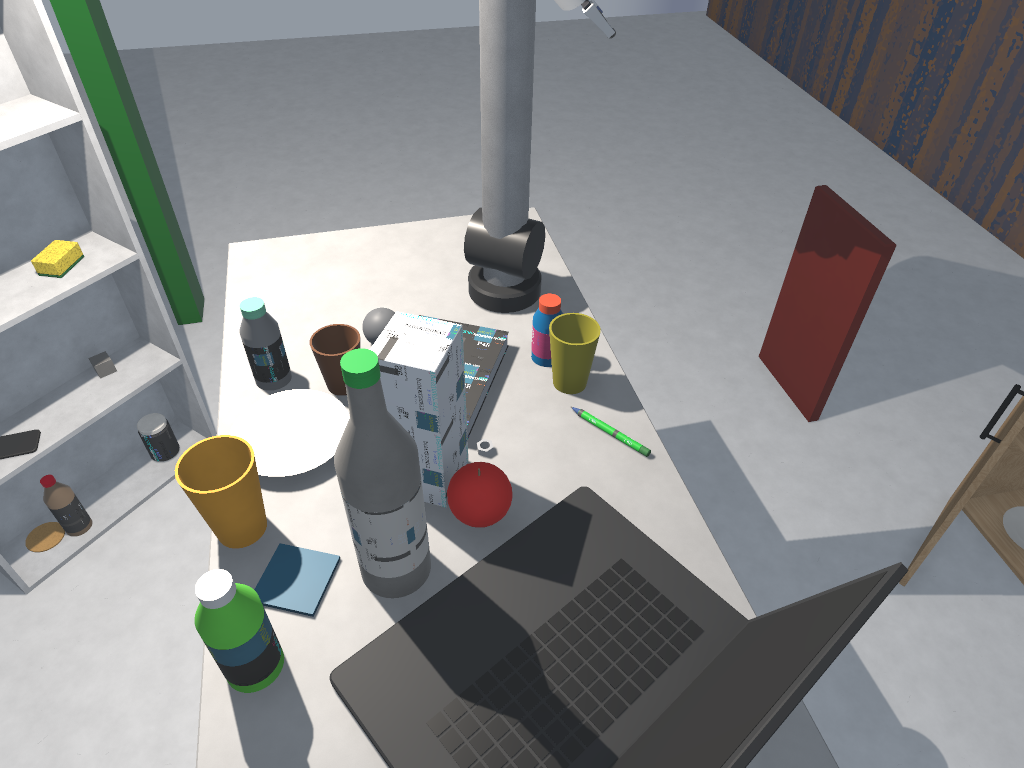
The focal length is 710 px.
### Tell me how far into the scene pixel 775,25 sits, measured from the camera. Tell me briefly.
The distance between the lens and pixel 775,25 is 423.6 centimeters.

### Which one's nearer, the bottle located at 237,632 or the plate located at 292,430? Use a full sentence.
Out of the bottle located at 237,632 and the plate located at 292,430, closest to the camera is the bottle.

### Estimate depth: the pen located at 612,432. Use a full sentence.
The distance between the lens and the pen located at 612,432 is 91.4 centimeters.

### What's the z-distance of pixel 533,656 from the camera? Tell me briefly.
From the lens, pixel 533,656 is about 69.3 centimeters away.

